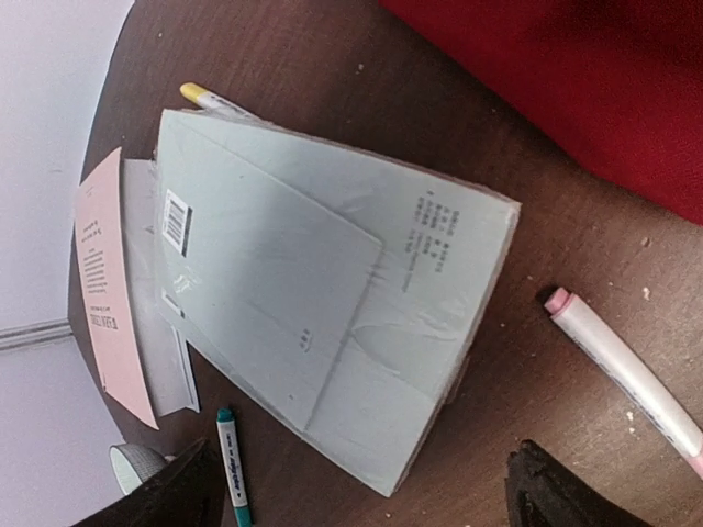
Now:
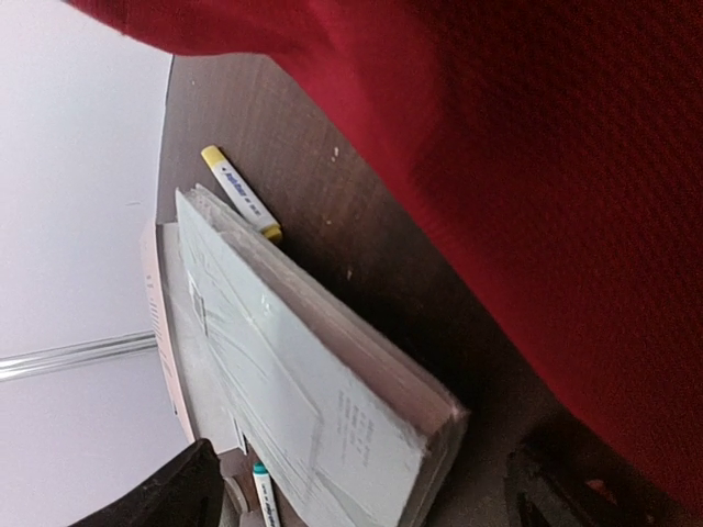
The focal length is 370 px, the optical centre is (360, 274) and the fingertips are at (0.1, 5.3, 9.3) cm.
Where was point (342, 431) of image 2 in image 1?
[413, 244]
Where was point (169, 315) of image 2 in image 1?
[125, 253]
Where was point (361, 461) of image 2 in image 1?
[434, 267]
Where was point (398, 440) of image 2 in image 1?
[491, 206]
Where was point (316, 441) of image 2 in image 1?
[370, 280]
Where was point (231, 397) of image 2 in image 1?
[216, 312]
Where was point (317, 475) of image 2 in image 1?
[353, 337]
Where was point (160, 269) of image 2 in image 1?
[120, 205]
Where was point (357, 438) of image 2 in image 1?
[434, 241]
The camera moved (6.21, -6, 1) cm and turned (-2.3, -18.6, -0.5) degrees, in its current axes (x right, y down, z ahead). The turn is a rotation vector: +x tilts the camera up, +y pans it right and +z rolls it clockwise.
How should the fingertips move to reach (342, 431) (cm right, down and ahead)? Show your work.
Same point in image 1: (413, 244)
Lens distortion: small
With the camera's turn undone = (413, 244) rotated by (2.3, 18.6, 0.5) degrees = (547, 226)
Parallax in x = 547 - 342 = 205 px
Pixels from centre = 547 - 360 = 187 px
Depth = (focal length · move right - pixels from centre · move ahead) / parallax = (370 · 6.21 - 187 · 1) / 205 = (2297.7 - 187) / 205 = 2110.7 / 205 = 10.3 cm
Right of the camera ≈ -0.5 cm
Down from the camera ≈ 4.6 cm
Offset = (right, down, depth) - fingertips = (-0.5, 4.6, 10.3) - (0.1, 5.3, 9.3) = (-0.6, -0.7, 1.0) cm
Between the fingers? maybe
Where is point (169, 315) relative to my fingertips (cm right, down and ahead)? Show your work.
Same point in image 1: (125, 253)
Lens distortion: too large to triangulate
Depth ≈ 26.6 cm
Right of the camera ≈ -15.2 cm
Down from the camera ≈ 3.2 cm
Offset = (right, down, depth) - fingertips = (-15.2, 3.2, 26.6) - (0.1, 5.3, 9.3) = (-15.3, -2.1, 17.3) cm
Between the fingers? no
